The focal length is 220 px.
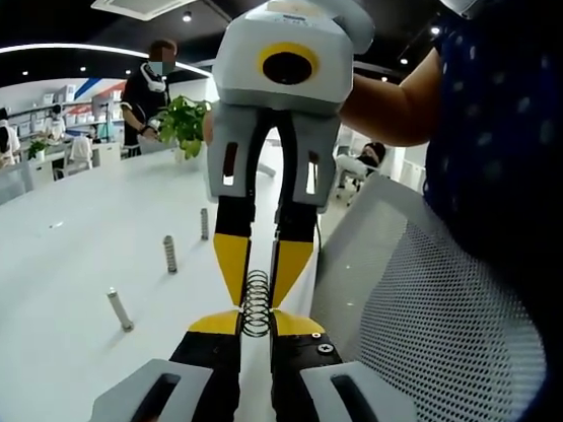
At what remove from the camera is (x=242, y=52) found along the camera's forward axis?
0.260ft

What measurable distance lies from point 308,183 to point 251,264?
0.226 m

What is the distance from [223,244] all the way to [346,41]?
0.428ft

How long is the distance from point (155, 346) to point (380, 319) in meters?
0.230

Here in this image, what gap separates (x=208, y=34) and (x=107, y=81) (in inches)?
110.98

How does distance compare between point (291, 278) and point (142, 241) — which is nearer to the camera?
point (291, 278)

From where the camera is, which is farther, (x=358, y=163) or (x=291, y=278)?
(x=358, y=163)

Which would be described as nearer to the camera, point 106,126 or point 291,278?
point 291,278

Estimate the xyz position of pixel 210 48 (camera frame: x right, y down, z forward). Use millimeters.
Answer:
(-1595, -3956, 3880)

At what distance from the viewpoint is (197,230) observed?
399 mm

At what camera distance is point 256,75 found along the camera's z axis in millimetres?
94

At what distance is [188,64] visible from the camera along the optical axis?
14.565 ft

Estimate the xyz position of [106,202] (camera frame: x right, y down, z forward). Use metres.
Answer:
(-0.503, -0.026, 0.468)

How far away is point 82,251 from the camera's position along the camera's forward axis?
0.856 ft

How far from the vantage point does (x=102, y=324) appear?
15.8cm

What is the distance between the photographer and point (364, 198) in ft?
1.115

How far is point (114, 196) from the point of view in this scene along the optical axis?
1.701 ft

